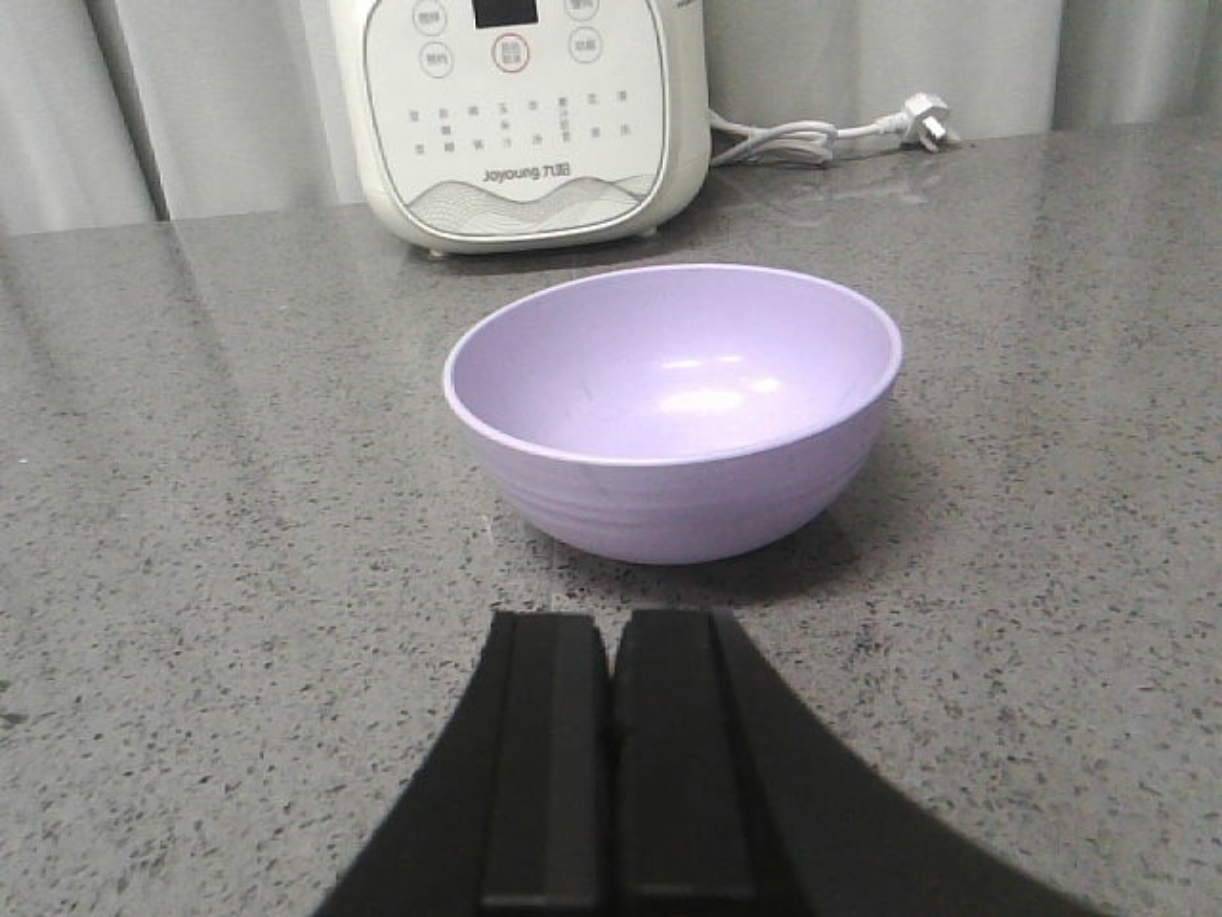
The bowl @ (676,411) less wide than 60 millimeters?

no

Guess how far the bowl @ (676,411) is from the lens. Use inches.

Looks like 13.1 inches.

